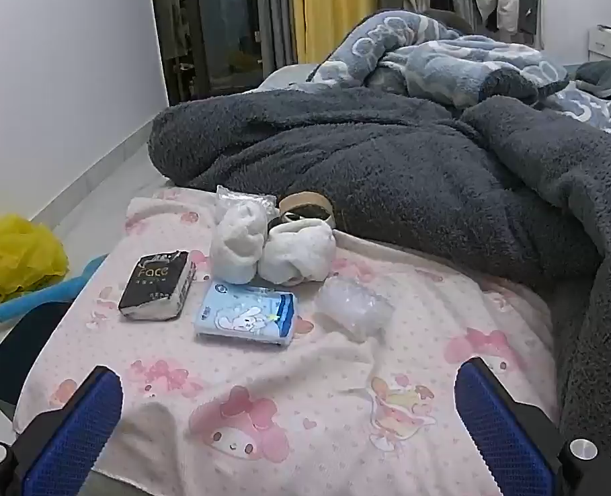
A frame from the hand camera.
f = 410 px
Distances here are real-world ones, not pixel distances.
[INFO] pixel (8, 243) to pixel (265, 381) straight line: 1.187m
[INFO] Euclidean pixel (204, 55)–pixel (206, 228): 2.352m
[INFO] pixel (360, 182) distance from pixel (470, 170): 0.115m
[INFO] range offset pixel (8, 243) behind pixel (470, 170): 0.650m
